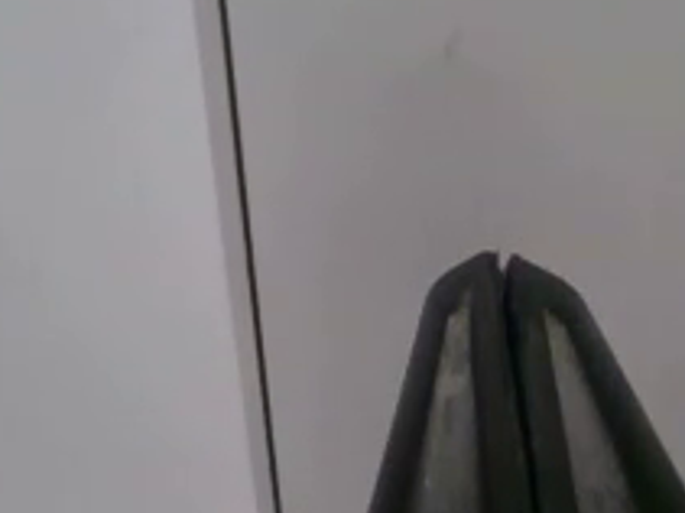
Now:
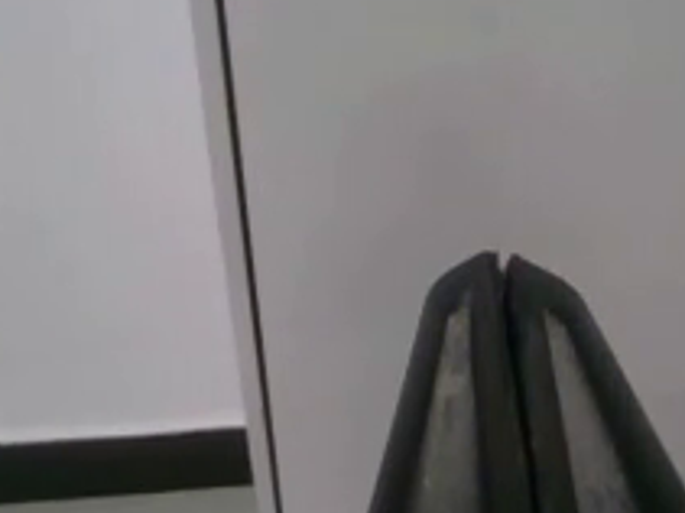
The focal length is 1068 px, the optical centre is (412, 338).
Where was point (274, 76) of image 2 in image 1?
[301, 372]
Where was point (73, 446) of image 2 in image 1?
out of view
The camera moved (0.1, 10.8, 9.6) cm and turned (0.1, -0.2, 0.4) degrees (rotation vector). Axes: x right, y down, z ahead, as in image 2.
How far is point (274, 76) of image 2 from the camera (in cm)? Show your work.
Match in image 1: (301, 372)
Lens distortion: small
With the camera's turn undone = (301, 372) rotated by (-0.1, 0.2, -0.4) degrees = (305, 375)
Disparity in y = 375 - 76 = 299 px
Pixels from centre = 375 - 338 = 37 px
Depth = (focal length * move down - pixels from centre * move ahead) / disparity = (1068 * 10.8 - 37 * 9.6) / 299 = (11534.4 - 355.2) / 299 = 11179.2 / 299 = 37.4 cm
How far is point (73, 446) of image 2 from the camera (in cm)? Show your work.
Match in image 1: out of view, so can't triangulate
Estimated depth: about 85.9 cm
